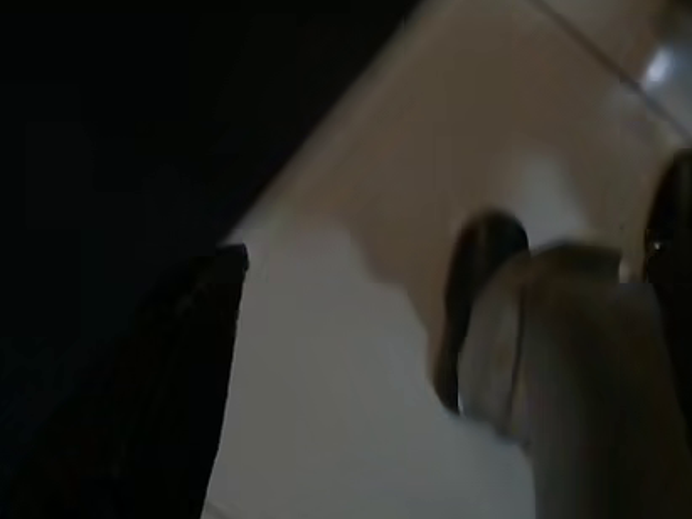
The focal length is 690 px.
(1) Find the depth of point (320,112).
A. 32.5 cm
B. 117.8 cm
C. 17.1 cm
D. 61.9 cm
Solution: D
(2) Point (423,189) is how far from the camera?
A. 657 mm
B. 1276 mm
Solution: A
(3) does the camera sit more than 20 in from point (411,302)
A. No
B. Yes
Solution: B
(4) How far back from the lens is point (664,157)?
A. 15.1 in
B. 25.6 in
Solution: B
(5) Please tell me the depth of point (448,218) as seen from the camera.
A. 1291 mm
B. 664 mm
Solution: B
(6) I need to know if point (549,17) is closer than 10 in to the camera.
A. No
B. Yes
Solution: A
